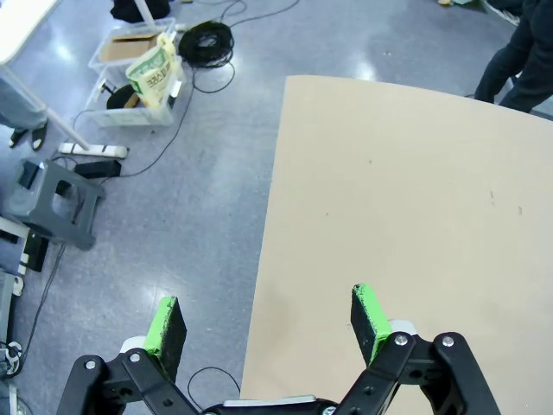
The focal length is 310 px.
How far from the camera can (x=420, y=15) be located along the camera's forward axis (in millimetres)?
1724

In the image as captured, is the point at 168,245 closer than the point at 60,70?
Yes

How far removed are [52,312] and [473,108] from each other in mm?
1931

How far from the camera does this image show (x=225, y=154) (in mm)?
1503

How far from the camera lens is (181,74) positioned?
164.4 centimetres

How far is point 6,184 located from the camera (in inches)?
68.29

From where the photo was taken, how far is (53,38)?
2150mm

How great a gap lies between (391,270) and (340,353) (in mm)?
120

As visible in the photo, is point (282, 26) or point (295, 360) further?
point (282, 26)

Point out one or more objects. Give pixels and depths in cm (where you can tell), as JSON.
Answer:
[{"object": "beige table", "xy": [416, 173], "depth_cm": 40.5}, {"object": "clear plastic bin", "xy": [130, 66]}, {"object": "grey step stool", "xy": [60, 203], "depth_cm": 145.0}]

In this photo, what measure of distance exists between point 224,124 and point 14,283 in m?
1.55

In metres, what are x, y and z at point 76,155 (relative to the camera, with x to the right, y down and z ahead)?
(-1.220, -0.347, 1.628)

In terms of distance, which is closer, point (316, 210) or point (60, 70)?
point (316, 210)

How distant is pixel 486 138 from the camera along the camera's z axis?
1.346ft

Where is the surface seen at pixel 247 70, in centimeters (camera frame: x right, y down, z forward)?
(-16.4, -81.2, 167.3)

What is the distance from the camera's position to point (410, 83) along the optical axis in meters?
1.54

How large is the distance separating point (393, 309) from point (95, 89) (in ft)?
6.42

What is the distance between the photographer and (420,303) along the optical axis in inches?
13.87
